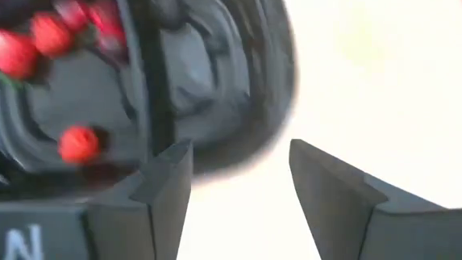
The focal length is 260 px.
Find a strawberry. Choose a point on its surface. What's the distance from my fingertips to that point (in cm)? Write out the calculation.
Where the fingertips would meet: at (242, 160), depth: about 10.9 cm
Strawberry: at (51, 33), depth: about 18.2 cm
Forward = object depth - fingertip depth = 18.2 - 10.9 = 7.3 cm
Right of the fingertips: about -12.7 cm
Down from the fingertips: about -7.6 cm
Straight-line distance = sqrt(forward^2 + right^2 + down^2) = sqrt(7.3^2 + (-12.7)^2 + (-7.6)^2) = 16.5 cm
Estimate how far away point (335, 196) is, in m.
0.07
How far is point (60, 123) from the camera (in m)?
0.20
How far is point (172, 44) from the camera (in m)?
0.19
